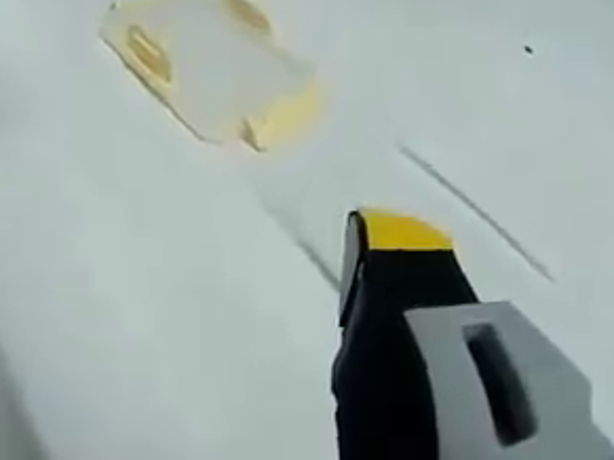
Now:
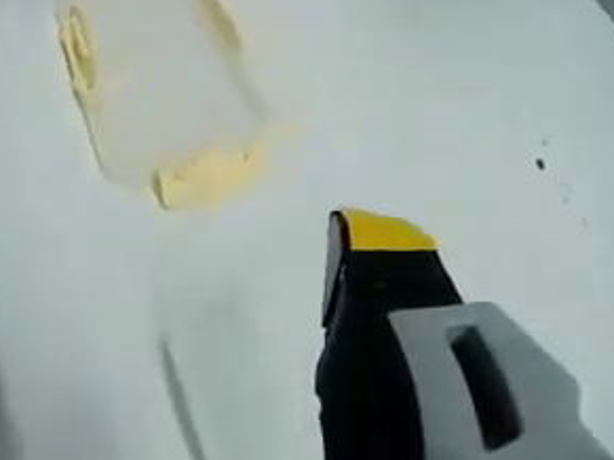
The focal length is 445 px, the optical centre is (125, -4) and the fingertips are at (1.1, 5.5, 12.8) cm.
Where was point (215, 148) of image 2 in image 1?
[275, 103]
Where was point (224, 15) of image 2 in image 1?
[248, 7]
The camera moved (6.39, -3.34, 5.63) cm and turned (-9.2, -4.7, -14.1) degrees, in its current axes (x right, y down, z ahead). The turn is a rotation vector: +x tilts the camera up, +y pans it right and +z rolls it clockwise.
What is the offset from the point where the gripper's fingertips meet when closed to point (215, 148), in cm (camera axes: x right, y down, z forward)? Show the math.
In image 1: (275, 103)
Lens distortion: small
Corrected for the turn = (275, 103) rotated by (9.2, 4.7, 14.1) degrees = (289, 70)
Disparity in y = 70 - 148 = -78 px
Pixels from centre = 70 - (-4) = 74 px
Depth = (focal length · move down - pixels from centre · move ahead) / disparity = (445 · (-3.34) - 74 · 5.63) / (-78) = (-1486.3 - 416.62) / (-78) = -1902.92 / (-78) = 24.4 cm
Right of the camera ≈ 5.2 cm
Down from the camera ≈ 8.8 cm
From the fingertips = (right, down, depth) - fingertips = (5.2, 8.8, 24.4) - (1.1, 5.5, 12.8) = (4.1, 3.3, 11.6) cm
Between the fingers? no
